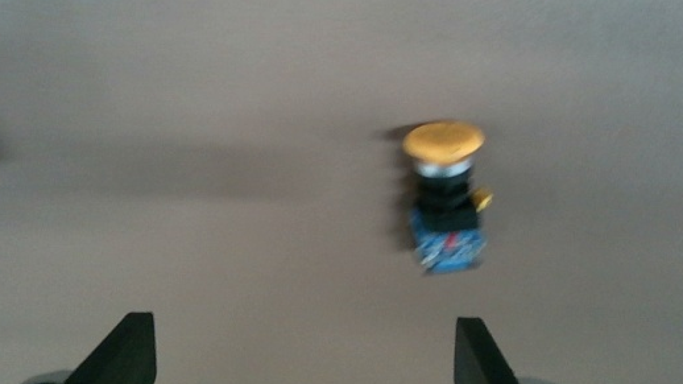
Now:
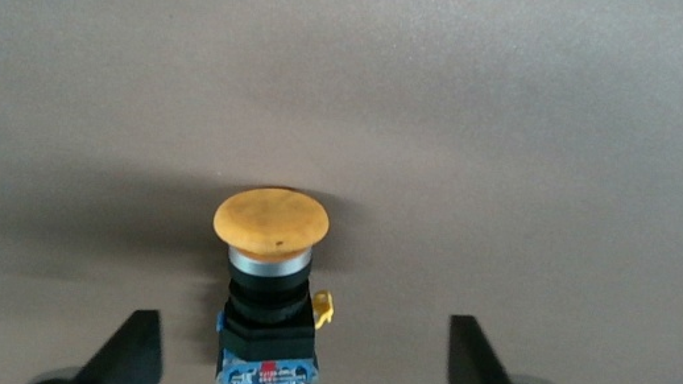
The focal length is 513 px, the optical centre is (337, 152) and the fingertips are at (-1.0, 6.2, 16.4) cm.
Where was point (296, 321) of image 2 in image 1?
[465, 205]
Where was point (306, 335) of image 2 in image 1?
[473, 214]
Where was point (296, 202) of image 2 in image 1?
[456, 127]
